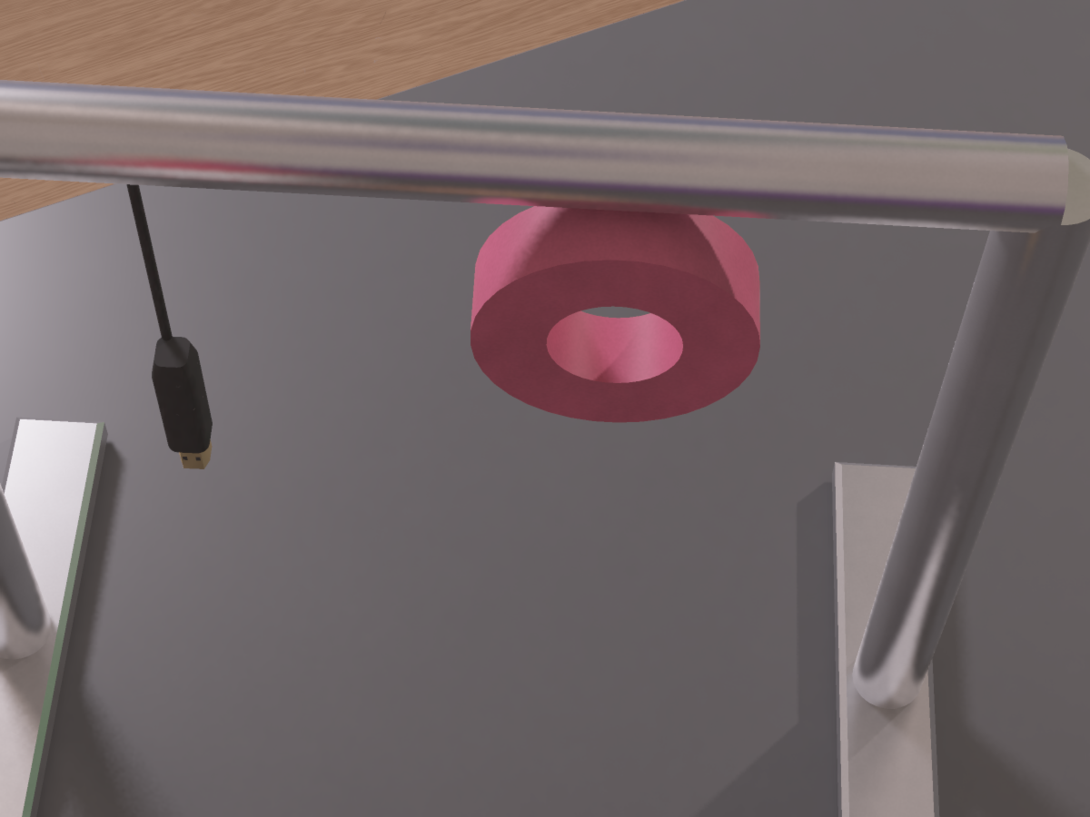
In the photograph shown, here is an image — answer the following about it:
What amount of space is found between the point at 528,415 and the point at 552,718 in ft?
0.376

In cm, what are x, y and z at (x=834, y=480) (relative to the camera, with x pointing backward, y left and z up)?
(-74.6, -9.8, -2.4)

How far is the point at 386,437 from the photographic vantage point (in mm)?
760

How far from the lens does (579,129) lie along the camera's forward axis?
1.578ft

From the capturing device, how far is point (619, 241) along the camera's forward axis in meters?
0.492

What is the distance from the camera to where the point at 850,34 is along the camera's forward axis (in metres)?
0.863

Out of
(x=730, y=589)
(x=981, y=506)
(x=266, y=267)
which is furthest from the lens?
(x=266, y=267)

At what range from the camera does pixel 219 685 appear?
2.327ft

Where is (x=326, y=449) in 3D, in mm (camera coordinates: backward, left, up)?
(-757, 75, -14)

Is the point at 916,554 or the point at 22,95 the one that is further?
the point at 916,554

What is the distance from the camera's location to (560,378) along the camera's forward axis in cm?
53.1

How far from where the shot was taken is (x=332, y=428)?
0.762 m

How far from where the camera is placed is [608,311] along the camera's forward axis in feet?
2.592

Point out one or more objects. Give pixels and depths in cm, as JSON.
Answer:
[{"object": "plug", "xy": [183, 400], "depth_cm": 56.4}]

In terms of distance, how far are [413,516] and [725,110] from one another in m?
0.211

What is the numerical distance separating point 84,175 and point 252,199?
1.077 ft

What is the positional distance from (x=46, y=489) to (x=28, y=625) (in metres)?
0.062

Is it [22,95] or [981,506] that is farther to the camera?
[981,506]
